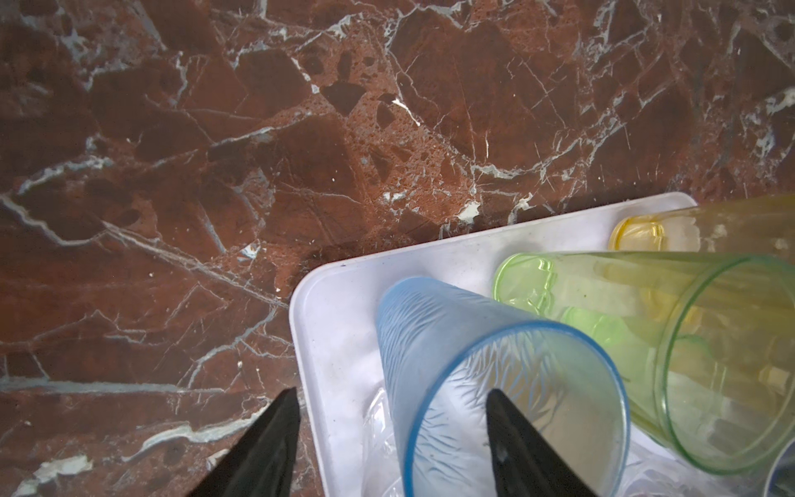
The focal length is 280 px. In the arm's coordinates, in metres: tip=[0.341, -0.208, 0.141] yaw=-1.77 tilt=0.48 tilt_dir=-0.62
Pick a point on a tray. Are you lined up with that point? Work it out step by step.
Tray: pixel (338, 294)
Going straight down, the gripper lands at: (362, 311)
Error right in the picture: about -0.018 m
Error up in the picture: about 0.014 m
Picture right, in the arm's axes = (cos(yaw), sin(yaw)) = (cos(-1.77), sin(-1.77)) = (-0.198, -0.980)
Picture up, in the arm's axes = (-sin(yaw), cos(yaw)) = (0.980, -0.198)
Move = error right * picture right + error up * picture up = -0.018 * (-0.198, -0.980) + 0.014 * (0.980, -0.198) = (0.017, 0.015) m
New position = tip + move = (0.341, -0.208) + (0.017, 0.015) = (0.358, -0.193) m
Distance to move = sqrt(0.017^2 + 0.015^2) = 0.023 m
Lined up (within 0.02 m)? 0.023 >= 0.02, so no
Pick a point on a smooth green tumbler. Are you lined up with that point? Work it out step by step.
Smooth green tumbler: pixel (658, 330)
Going straight down, the gripper lands at: (362, 311)
Error right in the picture: about 0.100 m
Error up in the picture: about 0.019 m, after correcting for the viewing angle (in raw pixels, the point is below the landing spot)
Picture right, in the arm's axes = (cos(yaw), sin(yaw)) = (cos(-1.77), sin(-1.77)) = (-0.198, -0.980)
Picture up, in the arm's axes = (-sin(yaw), cos(yaw)) = (0.980, -0.198)
Move = error right * picture right + error up * picture up = 0.100 * (-0.198, -0.980) + 0.019 * (0.980, -0.198) = (-0.001, -0.102) m
New position = tip + move = (0.341, -0.208) + (-0.001, -0.102) = (0.340, -0.310) m
Distance to move = sqrt((-0.001)^2 + (-0.102)^2) = 0.102 m
Lined up (within 0.02 m)? 0.102 >= 0.02, so no
